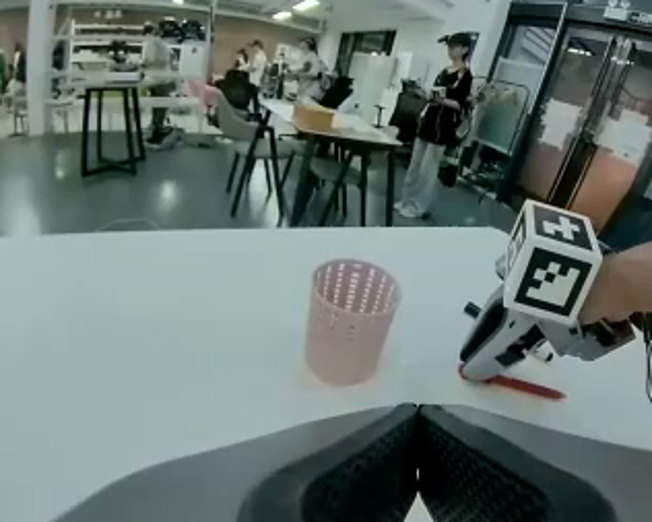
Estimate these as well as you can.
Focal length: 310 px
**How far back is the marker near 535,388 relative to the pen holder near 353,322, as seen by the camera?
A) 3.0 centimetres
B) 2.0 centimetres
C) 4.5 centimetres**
C)

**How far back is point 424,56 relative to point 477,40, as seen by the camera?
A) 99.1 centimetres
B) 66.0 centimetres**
A)

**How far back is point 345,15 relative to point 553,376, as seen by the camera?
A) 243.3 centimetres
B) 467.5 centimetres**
B)

